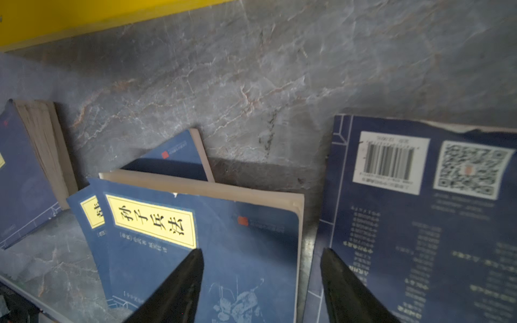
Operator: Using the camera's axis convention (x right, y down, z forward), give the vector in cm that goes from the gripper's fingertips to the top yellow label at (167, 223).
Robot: [-7.3, 0.0, 5.0]
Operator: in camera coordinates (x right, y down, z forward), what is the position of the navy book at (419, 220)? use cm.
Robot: [8.8, 3.4, 10.2]
